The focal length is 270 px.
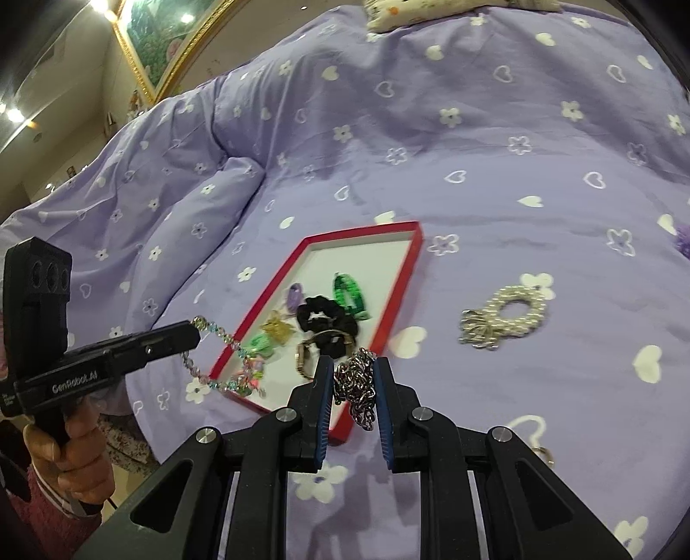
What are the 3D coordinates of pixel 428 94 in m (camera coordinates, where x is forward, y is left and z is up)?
(0.389, -0.150, 0.390)

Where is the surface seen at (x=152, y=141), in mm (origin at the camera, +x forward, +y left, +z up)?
(617, 697, 544)

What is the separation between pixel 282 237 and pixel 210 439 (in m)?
0.516

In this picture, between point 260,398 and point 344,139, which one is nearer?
point 260,398

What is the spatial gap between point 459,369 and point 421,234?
0.206 m

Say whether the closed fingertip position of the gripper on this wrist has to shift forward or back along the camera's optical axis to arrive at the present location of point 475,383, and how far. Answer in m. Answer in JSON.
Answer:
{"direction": "forward", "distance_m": 0.062}

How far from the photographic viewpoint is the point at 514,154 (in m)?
0.344

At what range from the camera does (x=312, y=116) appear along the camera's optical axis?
51.9 centimetres

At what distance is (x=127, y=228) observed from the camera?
585mm

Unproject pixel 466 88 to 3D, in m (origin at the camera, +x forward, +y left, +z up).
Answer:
(0.352, -0.219, 0.392)

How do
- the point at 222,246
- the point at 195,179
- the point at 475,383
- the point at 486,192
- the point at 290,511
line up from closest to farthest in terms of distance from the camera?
the point at 290,511
the point at 475,383
the point at 486,192
the point at 222,246
the point at 195,179

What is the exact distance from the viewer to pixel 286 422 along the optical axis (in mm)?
75

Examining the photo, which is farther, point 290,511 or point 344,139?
point 344,139

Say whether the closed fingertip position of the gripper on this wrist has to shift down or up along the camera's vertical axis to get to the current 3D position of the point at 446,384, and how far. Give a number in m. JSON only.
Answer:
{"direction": "down", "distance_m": 0.037}

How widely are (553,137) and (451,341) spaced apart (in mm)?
415

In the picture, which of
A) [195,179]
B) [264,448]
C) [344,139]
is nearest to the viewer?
[264,448]

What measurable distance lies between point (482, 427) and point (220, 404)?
292 mm

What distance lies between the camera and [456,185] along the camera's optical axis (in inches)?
14.90

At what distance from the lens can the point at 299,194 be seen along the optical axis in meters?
0.614

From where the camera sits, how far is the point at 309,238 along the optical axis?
17.95 inches

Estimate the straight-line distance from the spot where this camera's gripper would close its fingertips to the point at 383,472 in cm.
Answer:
10.1

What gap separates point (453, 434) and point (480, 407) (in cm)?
13.5

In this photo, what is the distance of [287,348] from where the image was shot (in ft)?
1.050

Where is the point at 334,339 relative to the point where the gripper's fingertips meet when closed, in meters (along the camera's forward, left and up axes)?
(0.146, 0.018, -0.009)

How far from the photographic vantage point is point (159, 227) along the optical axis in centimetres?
62.0

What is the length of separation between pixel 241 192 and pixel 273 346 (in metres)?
0.577

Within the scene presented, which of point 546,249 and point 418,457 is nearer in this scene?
point 418,457
